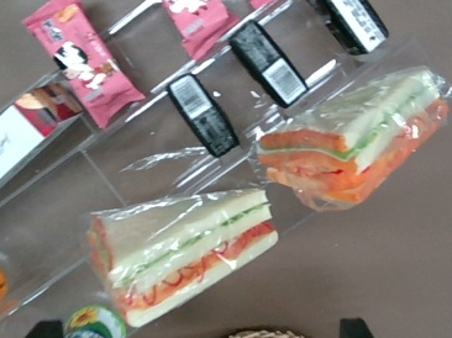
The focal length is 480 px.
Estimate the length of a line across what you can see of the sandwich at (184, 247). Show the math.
Actual size: about 7.6 cm
Edges: (174, 197), (194, 295)
Apparent size = sqrt((194 - 174)^2 + (295 - 197)^2) = 100 px
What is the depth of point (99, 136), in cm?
52.3
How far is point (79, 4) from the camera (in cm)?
44.4
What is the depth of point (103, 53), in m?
0.446
